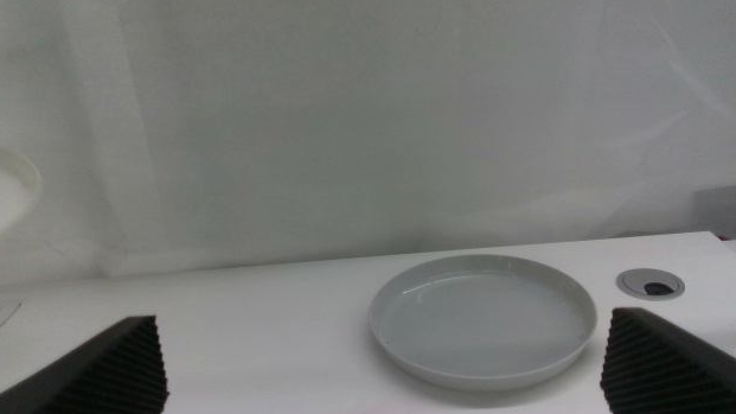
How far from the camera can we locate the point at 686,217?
0.63 metres

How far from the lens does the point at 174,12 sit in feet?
1.72

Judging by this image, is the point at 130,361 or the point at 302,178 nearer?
the point at 130,361

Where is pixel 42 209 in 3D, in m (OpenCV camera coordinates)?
(-0.370, 0.003, 0.611)

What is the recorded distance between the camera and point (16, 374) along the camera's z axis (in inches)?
18.71

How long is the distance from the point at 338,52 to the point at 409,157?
0.437ft

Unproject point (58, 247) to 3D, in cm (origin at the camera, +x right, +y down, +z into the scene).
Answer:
(-36.2, 4.7, 63.0)

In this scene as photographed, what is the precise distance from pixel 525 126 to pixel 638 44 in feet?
0.45

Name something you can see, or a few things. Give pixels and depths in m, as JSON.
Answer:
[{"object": "small round grommet", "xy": [651, 282], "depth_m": 0.497}, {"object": "grey bowl", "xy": [484, 317], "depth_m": 0.468}]

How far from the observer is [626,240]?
0.59m

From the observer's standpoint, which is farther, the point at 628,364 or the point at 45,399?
the point at 628,364

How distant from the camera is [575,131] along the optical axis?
22.95 inches

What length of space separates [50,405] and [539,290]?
47.0 centimetres

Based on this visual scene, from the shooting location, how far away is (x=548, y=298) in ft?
1.59

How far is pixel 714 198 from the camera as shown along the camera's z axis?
0.62m

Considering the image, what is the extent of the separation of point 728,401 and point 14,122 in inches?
25.94

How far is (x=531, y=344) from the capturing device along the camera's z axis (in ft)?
1.40

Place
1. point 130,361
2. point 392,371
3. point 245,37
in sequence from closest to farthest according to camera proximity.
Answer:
1. point 130,361
2. point 392,371
3. point 245,37
